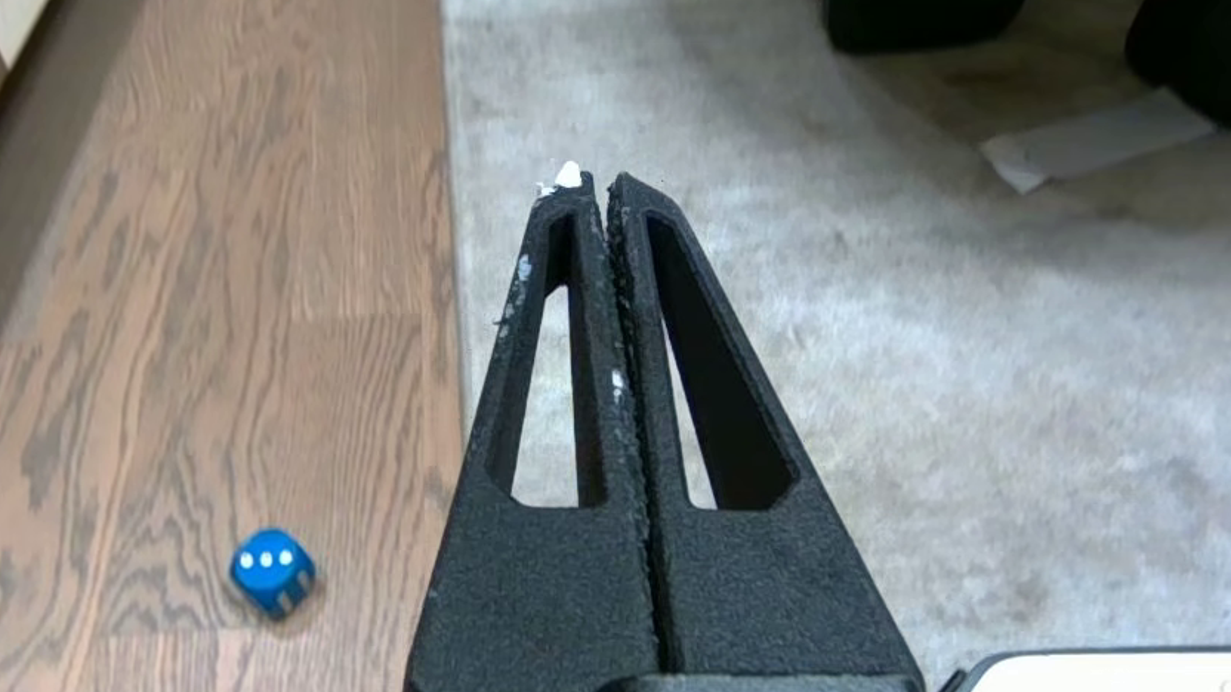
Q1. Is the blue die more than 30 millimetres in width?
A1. Yes

